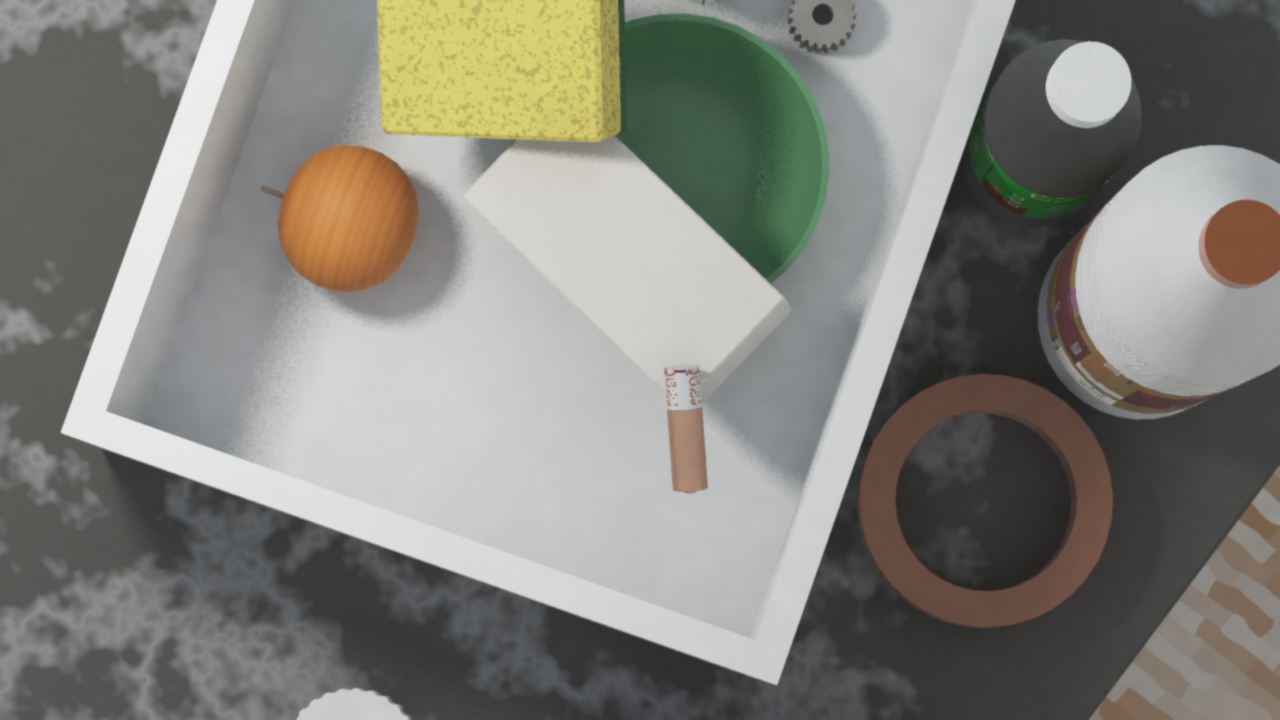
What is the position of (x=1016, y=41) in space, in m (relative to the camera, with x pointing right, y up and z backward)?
(0.161, 0.136, -1.751)

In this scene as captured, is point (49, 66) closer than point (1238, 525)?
Yes

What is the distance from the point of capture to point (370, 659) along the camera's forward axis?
1733 mm

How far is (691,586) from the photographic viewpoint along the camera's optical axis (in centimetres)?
173.1

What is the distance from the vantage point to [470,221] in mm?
1743

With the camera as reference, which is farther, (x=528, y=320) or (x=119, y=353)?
(x=528, y=320)

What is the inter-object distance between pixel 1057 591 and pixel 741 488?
140 millimetres

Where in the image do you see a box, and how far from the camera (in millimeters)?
[629, 255], 1660 millimeters

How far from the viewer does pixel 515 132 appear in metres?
1.65

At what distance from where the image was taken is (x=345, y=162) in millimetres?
1691

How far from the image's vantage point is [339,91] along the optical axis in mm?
1747

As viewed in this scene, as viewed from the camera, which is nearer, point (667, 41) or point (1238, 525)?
point (667, 41)

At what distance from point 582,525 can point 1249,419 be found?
287 mm

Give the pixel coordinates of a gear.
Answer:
(818,32)

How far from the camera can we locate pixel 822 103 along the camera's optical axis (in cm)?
174.6

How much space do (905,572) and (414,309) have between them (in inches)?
9.30

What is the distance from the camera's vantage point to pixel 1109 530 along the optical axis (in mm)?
1736

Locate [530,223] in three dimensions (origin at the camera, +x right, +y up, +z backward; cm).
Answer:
(-4.5, 5.6, -166.7)

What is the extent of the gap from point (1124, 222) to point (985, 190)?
211 mm
